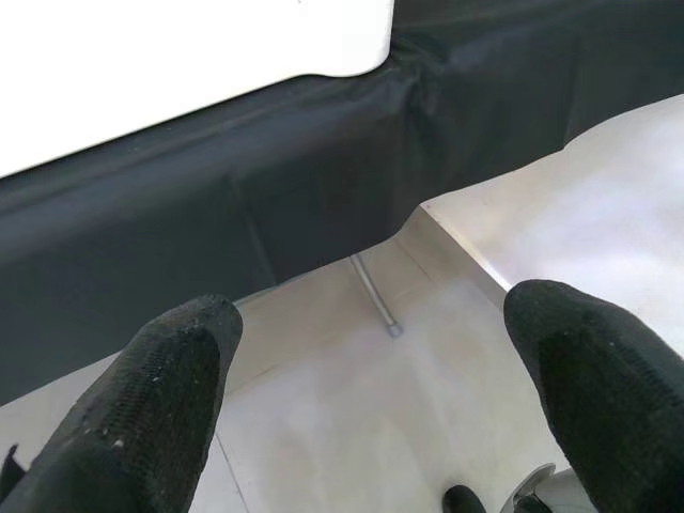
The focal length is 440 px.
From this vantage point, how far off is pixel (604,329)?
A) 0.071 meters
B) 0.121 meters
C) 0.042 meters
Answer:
A
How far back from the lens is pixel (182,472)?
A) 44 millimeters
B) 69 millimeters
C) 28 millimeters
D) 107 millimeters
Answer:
B
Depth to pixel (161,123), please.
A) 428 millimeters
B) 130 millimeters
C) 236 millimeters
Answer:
C
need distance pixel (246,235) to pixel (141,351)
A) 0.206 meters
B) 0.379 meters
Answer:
A
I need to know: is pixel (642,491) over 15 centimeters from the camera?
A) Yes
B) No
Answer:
B
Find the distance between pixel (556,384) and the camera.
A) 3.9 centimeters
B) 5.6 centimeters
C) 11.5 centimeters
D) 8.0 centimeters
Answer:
D
